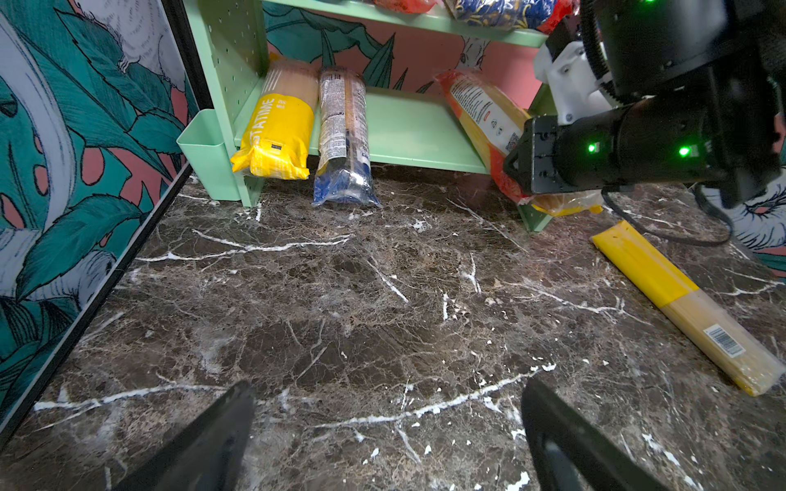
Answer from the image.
direction to move the yellow-ended pack located at 276,137 to reach the printed pasta pack located at 489,116, left or right: right
The vertical direction in the image that takes the gripper away from the printed pasta pack located at 489,116 is down.
